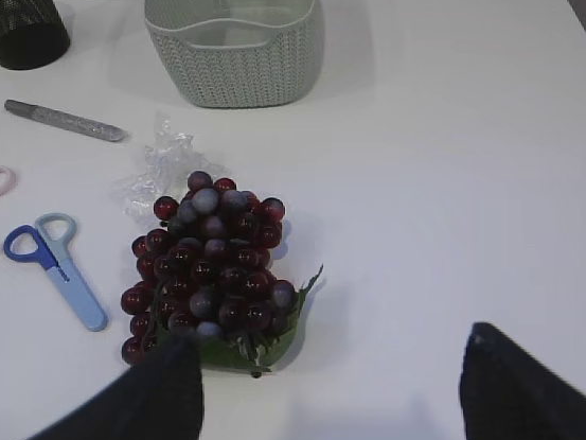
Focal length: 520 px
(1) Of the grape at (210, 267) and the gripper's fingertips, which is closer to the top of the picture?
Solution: the grape at (210, 267)
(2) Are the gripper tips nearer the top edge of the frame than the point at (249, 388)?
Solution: yes
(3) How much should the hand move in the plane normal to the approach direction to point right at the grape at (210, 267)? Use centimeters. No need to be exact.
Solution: left: 7 centimeters and down: 9 centimeters
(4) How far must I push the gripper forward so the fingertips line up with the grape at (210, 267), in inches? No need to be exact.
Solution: ~8 inches
